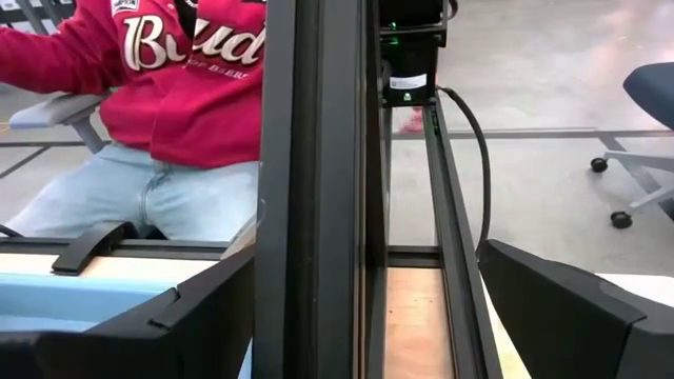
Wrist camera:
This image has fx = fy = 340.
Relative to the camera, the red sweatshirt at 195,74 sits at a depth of 66.4 cm.
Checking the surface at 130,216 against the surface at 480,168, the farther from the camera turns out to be the surface at 480,168.
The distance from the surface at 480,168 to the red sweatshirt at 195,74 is 139.1 cm.
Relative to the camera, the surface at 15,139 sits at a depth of 281.8 cm.
